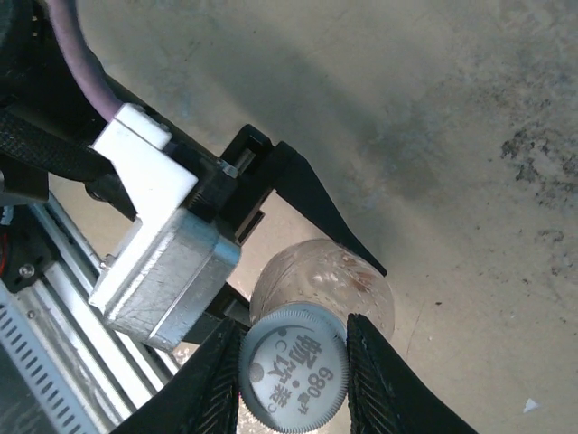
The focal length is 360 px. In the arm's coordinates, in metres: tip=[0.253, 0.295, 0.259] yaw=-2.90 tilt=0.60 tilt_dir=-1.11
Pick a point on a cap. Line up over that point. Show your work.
Cap: at (293, 372)
Where the gripper would land: (294, 335)
Offset right in the image ≈ 0.002 m
Offset up in the image ≈ -0.004 m
Image right, in the arm's axes = (cos(yaw), sin(yaw)) = (cos(-2.90), sin(-2.90)) = (-0.971, -0.239)
Image up, in the arm's axes = (-sin(yaw), cos(yaw)) = (0.239, -0.971)
Move = offset right * image right + offset up * image up = 0.002 * (-0.971, -0.239) + (-0.004) * (0.239, -0.971) = (-0.003, 0.003) m
Target = tip + move = (0.253, 0.295) + (-0.003, 0.003) = (0.250, 0.298) m
Length of the move = sqrt((-0.003)^2 + 0.003^2) = 0.004 m
Lined up before moving (within 0.02 m)? 0.004 < 0.02, so yes
